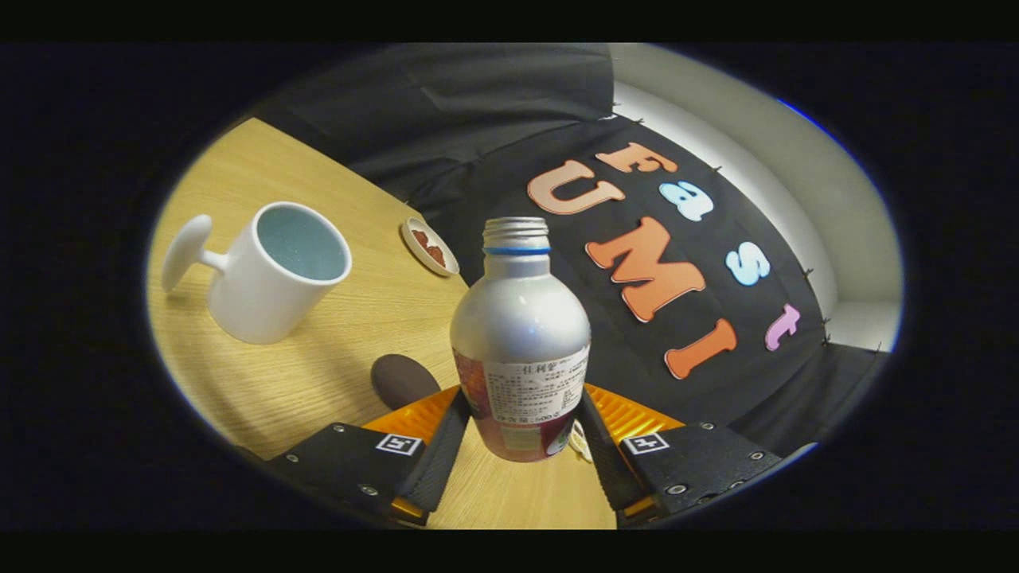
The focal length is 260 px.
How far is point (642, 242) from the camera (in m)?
0.819
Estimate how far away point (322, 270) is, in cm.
15.2
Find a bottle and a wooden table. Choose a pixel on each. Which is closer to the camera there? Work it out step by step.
Bottle: at (521, 342), depth ≈ 9.6 cm
Wooden table: at (318, 375), depth ≈ 15.8 cm
Comparison: 9.6 < 15.8
Answer: bottle
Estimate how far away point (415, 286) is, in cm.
46.1
